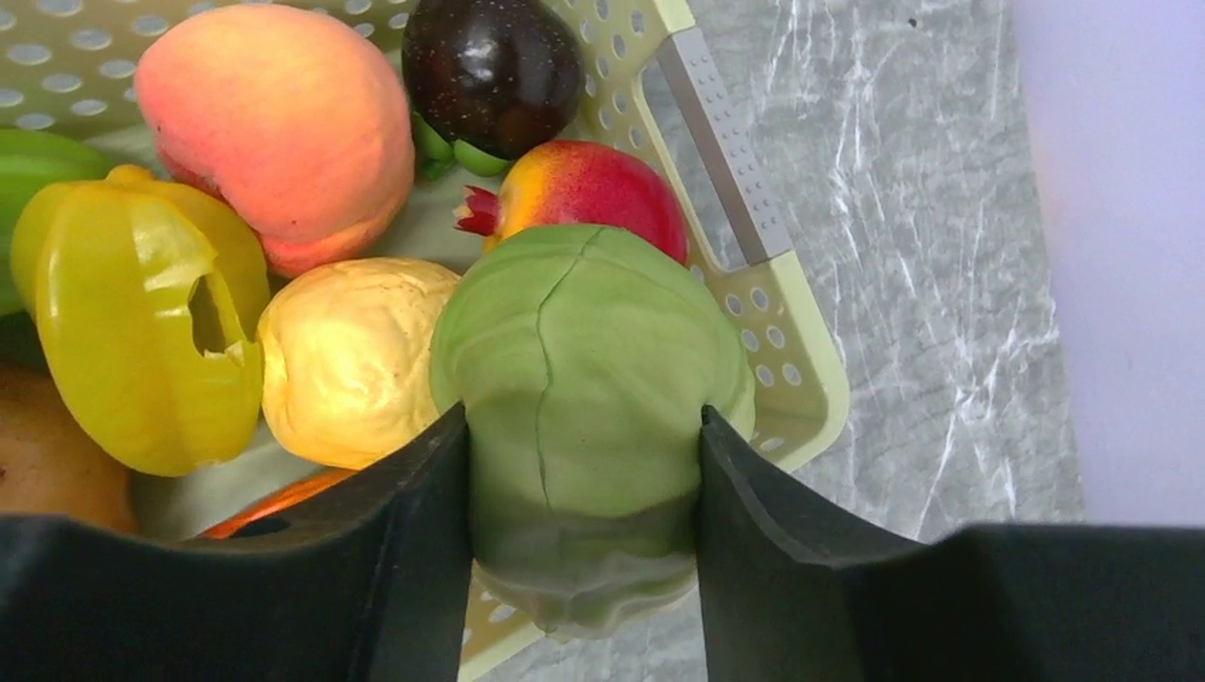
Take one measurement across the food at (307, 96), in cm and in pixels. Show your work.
Physical size ~ 6.3 cm
Edge pixels: (215, 194), (363, 37)
Apparent size = sqrt((363 - 215)**2 + (194 - 37)**2) = 216 px
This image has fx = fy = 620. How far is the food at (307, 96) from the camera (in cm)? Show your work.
Depth = focal length * physical size / apparent size = 620 * 6.3 / 216 = 18.1 cm
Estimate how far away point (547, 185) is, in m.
0.202
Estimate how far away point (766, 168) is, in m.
0.305
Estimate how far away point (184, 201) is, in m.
0.163
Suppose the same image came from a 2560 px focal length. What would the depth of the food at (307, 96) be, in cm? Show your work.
Depth = focal length * physical size / apparent size = 2560 * 6.3 / 216 = 74.7 cm
